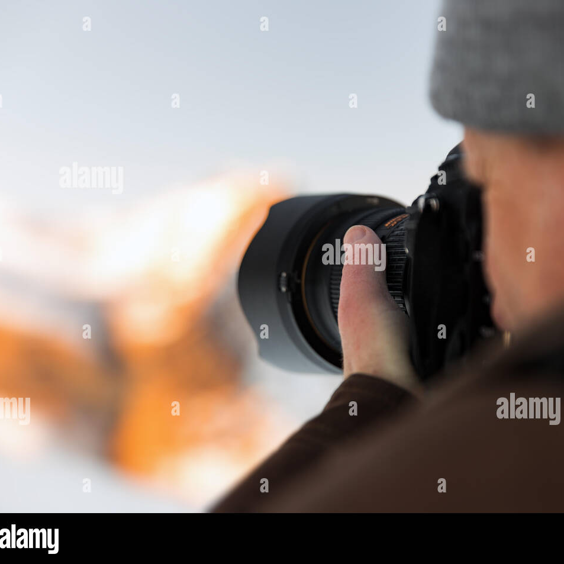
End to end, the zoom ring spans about 7.2 cm.
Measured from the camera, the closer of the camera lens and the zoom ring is the zoom ring.
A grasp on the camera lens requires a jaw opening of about 10.7 cm.
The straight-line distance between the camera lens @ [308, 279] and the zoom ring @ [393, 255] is 10.1 cm.
